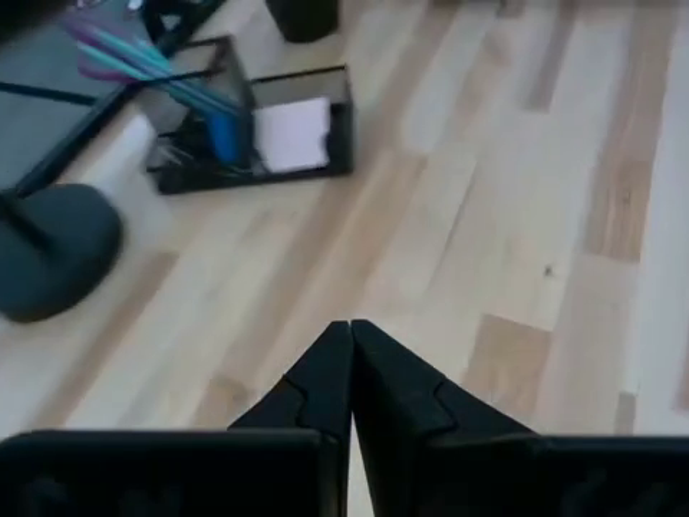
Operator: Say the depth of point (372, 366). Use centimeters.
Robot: around 8.1 centimeters
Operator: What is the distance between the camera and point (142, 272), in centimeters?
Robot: around 41.2 centimeters
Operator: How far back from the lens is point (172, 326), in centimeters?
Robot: around 37.4 centimeters
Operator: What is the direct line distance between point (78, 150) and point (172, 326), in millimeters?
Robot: around 306 millimeters
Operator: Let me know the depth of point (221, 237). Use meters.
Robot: around 0.422 meters
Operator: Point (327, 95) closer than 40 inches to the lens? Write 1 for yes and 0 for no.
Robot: 1
